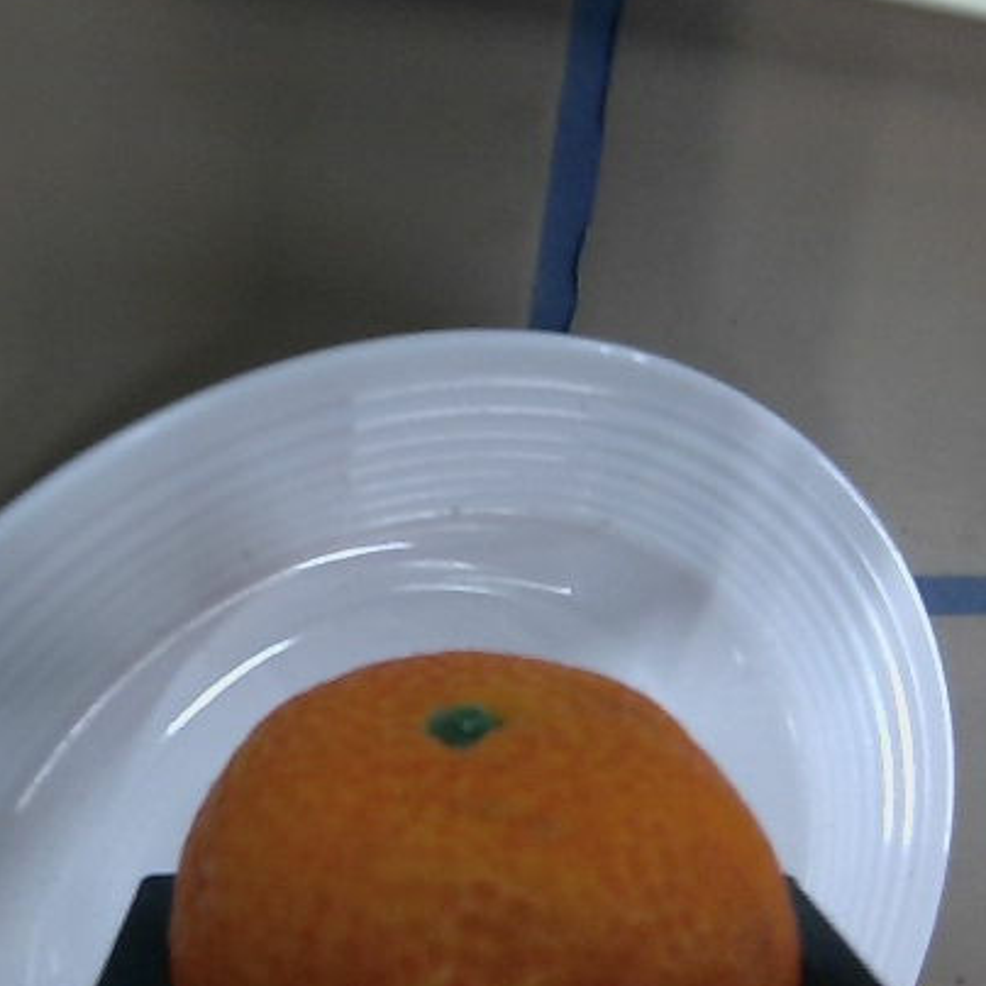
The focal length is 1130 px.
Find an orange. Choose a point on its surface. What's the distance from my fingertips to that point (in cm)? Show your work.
Where the fingertips would meet: at (460, 925), depth: about 16.0 cm
Orange: at (472, 879), depth: about 11.0 cm
Forward = object depth - fingertip depth = 11.0 - 16.0 = -5.0 cm
Right of the fingertips: about -0.3 cm
Down from the fingertips: about -2.2 cm
Total distance = sqrt(forward^2 + right^2 + down^2) = sqrt((-5.0)^2 + (-0.3)^2 + (-2.2)^2) = 5.5 cm
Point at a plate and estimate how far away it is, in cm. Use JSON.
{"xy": [574, 501], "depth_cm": 19.2}
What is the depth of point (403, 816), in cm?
11.6
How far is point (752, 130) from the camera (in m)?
0.22
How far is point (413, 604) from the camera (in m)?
0.20
